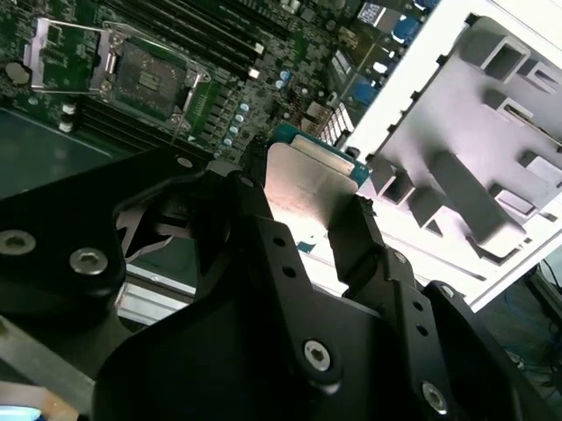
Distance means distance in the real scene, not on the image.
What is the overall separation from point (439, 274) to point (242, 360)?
492 mm

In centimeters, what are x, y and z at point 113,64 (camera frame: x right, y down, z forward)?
(-15.4, -13.4, 32.0)

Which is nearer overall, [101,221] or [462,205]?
[101,221]

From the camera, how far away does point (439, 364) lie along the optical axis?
75 millimetres

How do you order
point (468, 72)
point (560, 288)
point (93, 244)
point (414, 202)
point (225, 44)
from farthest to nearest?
point (560, 288), point (414, 202), point (468, 72), point (225, 44), point (93, 244)

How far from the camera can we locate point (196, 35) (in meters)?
0.309

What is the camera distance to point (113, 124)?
1.166 feet

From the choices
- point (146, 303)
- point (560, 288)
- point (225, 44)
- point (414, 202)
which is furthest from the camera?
point (560, 288)

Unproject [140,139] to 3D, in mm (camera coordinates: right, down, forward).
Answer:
(-146, -73, 364)

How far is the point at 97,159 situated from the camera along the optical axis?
1.171 feet

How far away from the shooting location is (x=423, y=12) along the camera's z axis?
19.6 cm

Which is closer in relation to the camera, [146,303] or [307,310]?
[307,310]

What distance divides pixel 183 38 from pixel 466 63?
0.875ft

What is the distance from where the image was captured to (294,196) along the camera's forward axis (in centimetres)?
14.9

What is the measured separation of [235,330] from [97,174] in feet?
0.167

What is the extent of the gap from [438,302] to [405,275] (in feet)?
0.040

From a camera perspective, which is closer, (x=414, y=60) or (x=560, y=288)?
(x=414, y=60)

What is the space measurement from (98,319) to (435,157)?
0.391m

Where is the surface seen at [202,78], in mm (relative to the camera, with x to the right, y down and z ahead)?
(-73, -124, 330)

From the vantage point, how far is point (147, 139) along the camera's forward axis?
1.198ft

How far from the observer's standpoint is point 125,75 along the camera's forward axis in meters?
0.328

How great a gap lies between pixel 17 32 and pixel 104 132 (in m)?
0.110

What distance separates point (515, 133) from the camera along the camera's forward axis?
0.368 metres
